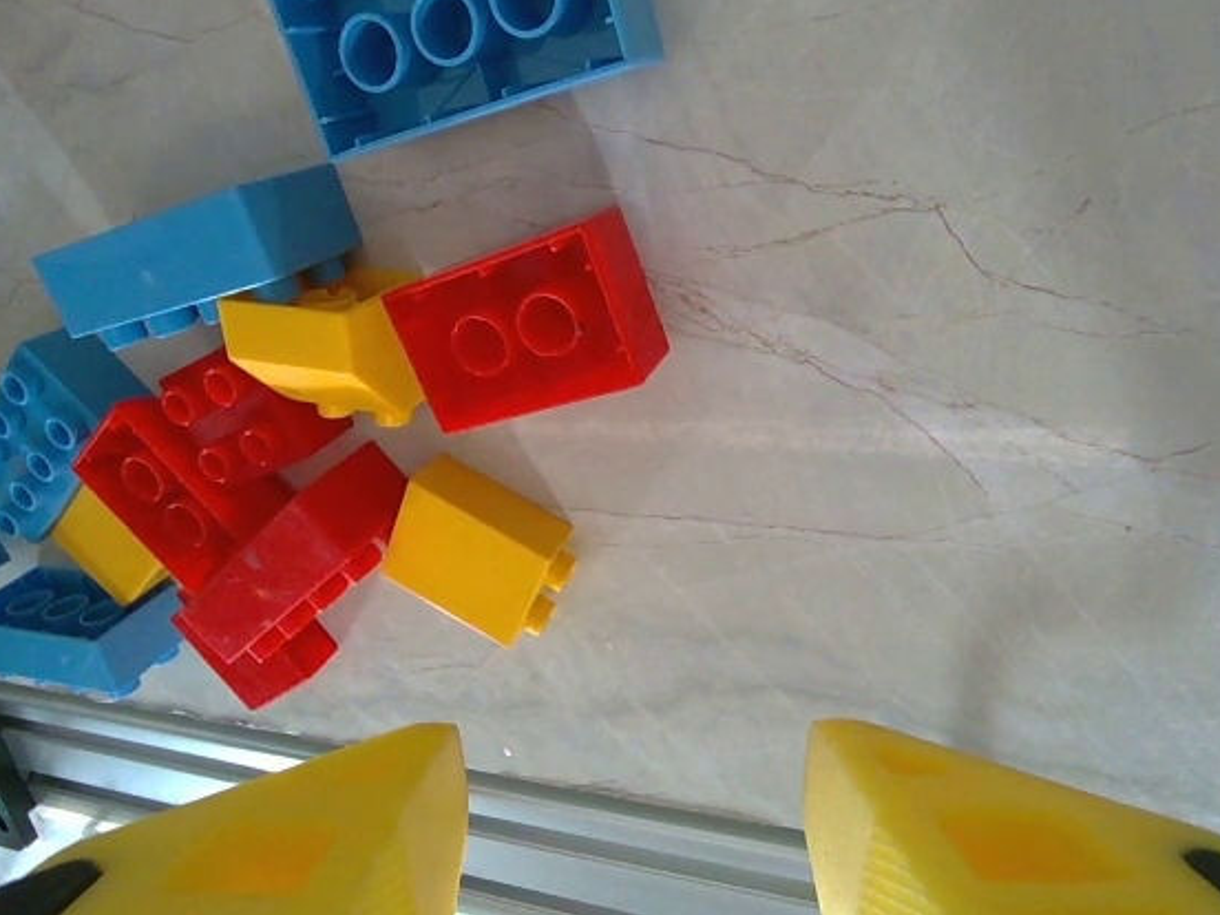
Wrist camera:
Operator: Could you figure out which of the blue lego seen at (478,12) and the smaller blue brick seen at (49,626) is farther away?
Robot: The smaller blue brick
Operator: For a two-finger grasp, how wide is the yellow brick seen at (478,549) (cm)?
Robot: 3.9 centimetres
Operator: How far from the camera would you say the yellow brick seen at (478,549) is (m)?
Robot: 0.203 metres
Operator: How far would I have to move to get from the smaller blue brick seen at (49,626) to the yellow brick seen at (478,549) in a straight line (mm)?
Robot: 155 millimetres
